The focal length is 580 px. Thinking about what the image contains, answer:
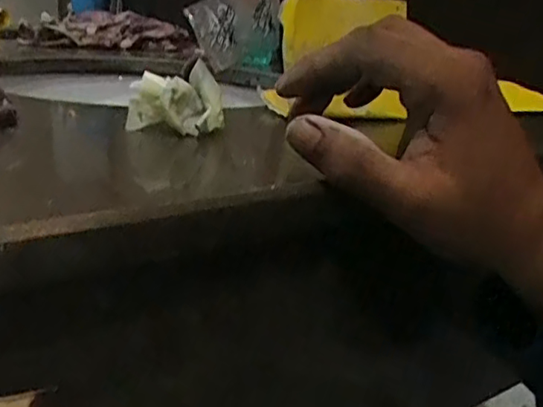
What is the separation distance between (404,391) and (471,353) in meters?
0.05

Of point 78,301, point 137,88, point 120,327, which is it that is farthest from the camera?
point 137,88

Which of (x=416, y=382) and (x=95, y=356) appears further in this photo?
(x=416, y=382)

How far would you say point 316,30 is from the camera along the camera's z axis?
0.35 metres

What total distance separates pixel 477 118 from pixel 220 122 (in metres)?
0.14

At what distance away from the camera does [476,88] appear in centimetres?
23.1

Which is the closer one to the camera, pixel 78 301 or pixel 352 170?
pixel 78 301

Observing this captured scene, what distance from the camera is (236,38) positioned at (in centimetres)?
70.7

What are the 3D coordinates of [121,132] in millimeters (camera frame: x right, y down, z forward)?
(-85, -40, 327)

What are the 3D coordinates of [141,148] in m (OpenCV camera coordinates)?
(-0.073, -0.031, 0.328)

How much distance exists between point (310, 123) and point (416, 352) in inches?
6.33

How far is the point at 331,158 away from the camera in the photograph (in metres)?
0.24

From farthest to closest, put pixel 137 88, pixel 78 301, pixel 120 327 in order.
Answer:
pixel 137 88 → pixel 120 327 → pixel 78 301

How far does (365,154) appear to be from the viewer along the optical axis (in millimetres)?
235

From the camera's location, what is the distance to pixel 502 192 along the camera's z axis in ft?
0.84

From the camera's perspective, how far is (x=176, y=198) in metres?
0.33

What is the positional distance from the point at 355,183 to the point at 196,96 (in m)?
0.12

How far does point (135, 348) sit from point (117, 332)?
0.01m

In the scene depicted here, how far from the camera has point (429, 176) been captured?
23.9 centimetres

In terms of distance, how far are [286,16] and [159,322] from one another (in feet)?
0.69

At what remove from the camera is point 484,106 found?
23.6cm

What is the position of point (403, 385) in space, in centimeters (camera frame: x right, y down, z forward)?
(7.8, 10.8, 34.3)

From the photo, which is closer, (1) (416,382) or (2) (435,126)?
(2) (435,126)
